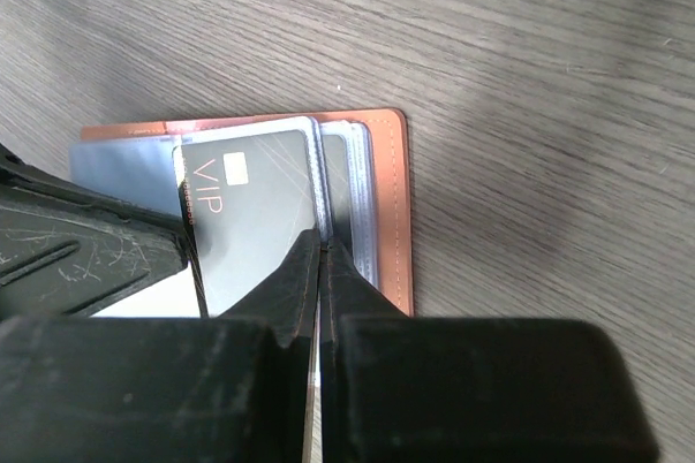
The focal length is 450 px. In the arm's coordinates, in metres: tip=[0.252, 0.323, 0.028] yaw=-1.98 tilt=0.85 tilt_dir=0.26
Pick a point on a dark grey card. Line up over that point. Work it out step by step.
Dark grey card: pixel (248, 187)
Spot straight below the gripper: (342, 232)
Error right in the picture ≈ -0.027 m
Error up in the picture ≈ 0.017 m
Picture right, in the arm's axes = (cos(yaw), sin(yaw)) = (cos(-1.98), sin(-1.98)) = (-0.398, -0.917)
Picture up, in the arm's axes = (-sin(yaw), cos(yaw)) = (0.917, -0.398)
Move = error right × picture right + error up × picture up = -0.027 × (-0.398, -0.917) + 0.017 × (0.917, -0.398) = (0.026, 0.018) m
New position = tip + move = (0.252, 0.323) + (0.026, 0.018) = (0.278, 0.341) m
Distance to move = √(0.026² + 0.018²) = 0.032 m
Lined up to begin with (within 0.02 m)? 0.032 ≥ 0.02, so no
